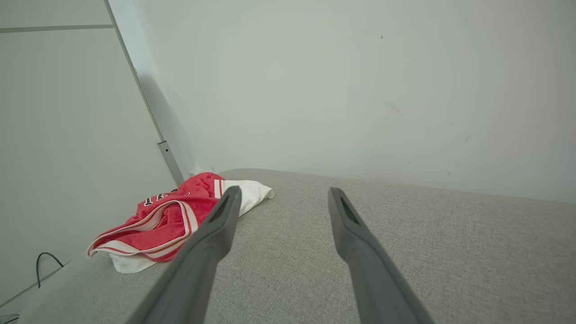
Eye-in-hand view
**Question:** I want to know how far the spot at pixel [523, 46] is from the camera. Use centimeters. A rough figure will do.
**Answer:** 37

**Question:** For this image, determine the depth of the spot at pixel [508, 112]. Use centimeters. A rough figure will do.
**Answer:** 42

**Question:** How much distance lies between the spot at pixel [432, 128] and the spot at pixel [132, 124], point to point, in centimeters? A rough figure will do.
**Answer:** 113

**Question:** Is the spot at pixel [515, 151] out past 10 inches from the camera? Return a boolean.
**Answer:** True

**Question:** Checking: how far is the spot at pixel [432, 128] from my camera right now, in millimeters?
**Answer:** 513

